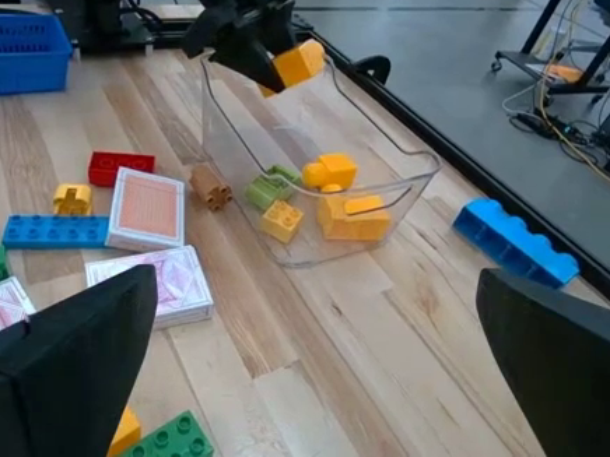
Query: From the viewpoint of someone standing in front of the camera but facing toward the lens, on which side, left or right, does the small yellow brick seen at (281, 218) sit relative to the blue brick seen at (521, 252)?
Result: Right
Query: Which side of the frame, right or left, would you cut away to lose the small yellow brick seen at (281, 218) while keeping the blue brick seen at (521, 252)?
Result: Left
